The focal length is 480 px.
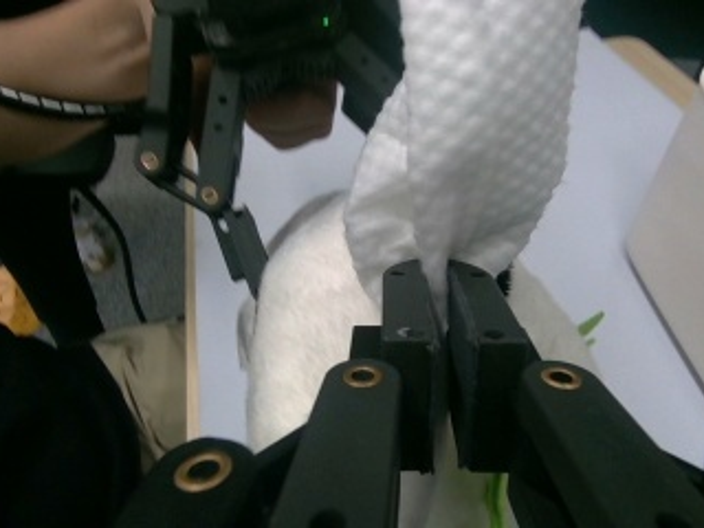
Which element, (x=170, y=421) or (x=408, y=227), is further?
(x=170, y=421)

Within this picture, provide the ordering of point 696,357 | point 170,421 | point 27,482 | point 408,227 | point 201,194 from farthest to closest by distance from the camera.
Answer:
point 170,421 → point 27,482 → point 696,357 → point 201,194 → point 408,227

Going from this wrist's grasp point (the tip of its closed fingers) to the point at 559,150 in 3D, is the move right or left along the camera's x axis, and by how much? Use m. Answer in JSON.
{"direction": "right", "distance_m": 0.025}

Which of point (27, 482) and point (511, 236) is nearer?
point (511, 236)

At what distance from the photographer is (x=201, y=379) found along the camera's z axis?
33.1 centimetres

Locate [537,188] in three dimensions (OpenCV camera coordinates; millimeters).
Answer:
(40, -16, 100)

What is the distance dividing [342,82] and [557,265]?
25.9 centimetres

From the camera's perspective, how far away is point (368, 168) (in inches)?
3.86

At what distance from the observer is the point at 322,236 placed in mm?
133

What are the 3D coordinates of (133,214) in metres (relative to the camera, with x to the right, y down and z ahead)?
(-0.631, -0.143, 1.429)

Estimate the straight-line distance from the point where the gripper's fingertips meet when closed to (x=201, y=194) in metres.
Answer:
0.091

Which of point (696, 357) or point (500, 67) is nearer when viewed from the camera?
point (500, 67)

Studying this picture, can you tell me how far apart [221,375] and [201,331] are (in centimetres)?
4.1

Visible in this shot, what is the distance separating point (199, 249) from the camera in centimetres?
40.5

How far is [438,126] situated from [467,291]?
3.1 centimetres

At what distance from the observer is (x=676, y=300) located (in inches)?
11.98

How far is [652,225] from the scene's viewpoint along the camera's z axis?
0.321m

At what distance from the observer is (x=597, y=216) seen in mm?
397

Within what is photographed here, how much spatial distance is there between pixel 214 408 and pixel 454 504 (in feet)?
0.833

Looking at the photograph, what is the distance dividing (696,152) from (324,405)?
30.1 cm

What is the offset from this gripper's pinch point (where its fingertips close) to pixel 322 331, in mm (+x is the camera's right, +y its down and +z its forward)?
(-24, 10, 5)

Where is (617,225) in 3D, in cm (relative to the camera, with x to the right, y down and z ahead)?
(22.5, -3.3, 38.9)

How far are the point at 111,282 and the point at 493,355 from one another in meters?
1.363

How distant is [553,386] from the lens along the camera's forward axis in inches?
2.56

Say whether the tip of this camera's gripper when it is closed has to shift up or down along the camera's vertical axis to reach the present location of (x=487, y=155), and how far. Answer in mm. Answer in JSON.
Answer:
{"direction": "up", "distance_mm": 27}

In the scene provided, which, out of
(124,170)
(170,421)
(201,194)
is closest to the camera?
(201,194)

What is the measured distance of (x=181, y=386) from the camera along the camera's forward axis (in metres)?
0.417
